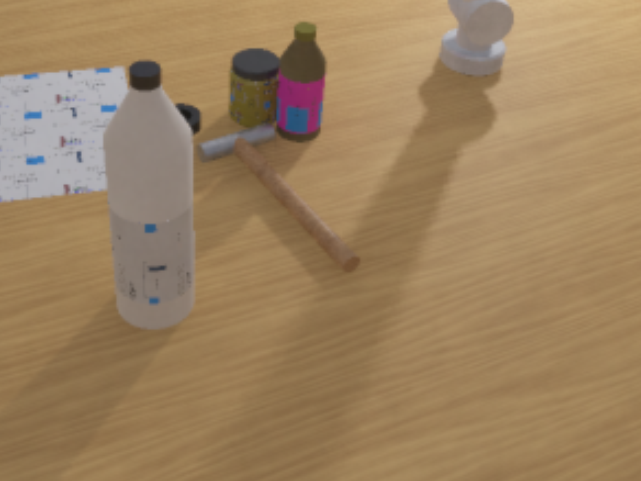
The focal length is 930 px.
(1) How far into the scene is the surface at [339, 49], counting from the camera?
Solution: 1.52m
(2) Depth reading at the bottle at [301, 86]?
Solution: 1.25m
(3) Less than 0.69m between the lens and the jar at [253, 86]? True or false?
Solution: false
(4) How long would a straight line from the bottle at [301, 86] to the jar at [253, 86] be?
Solution: 0.07m
